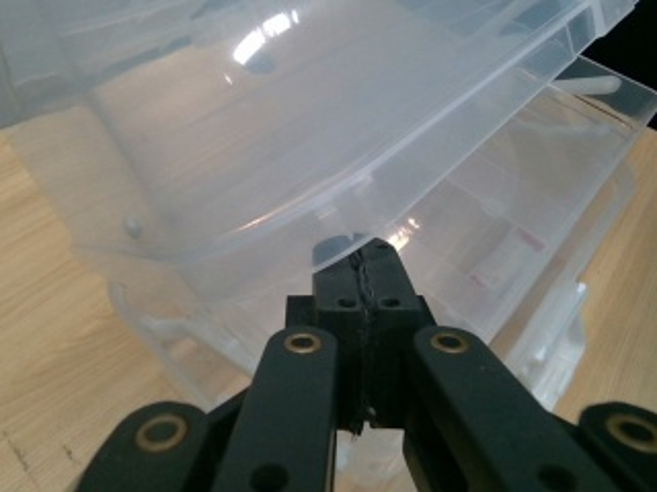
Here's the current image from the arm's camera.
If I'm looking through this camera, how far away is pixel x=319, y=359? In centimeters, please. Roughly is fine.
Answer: 7 cm or so.
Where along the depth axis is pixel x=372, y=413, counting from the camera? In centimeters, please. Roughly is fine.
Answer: 8 cm, roughly.
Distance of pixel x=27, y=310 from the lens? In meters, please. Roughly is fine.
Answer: 0.30 m or so.
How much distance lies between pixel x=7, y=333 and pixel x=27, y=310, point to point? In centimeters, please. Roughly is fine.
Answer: Best guess: 2 cm.
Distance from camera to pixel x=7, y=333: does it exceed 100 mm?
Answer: yep
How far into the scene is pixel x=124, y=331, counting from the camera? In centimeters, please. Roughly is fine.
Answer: Estimated at 31 cm.
